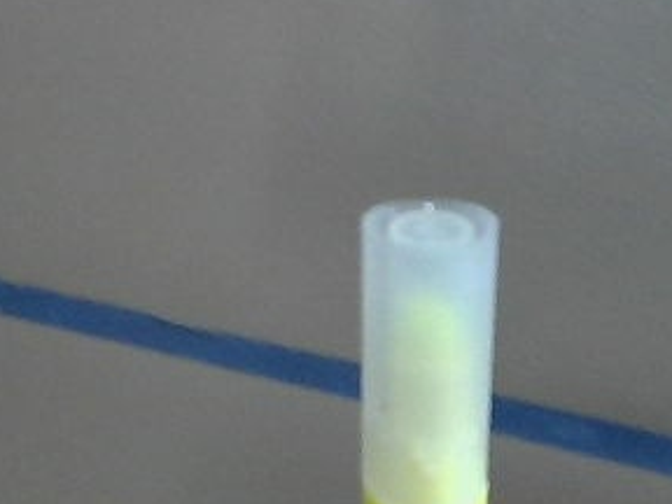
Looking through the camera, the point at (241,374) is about twelve inches away.
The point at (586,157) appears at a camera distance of twelve inches.
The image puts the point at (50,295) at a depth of twelve inches.
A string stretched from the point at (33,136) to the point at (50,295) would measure two inches.
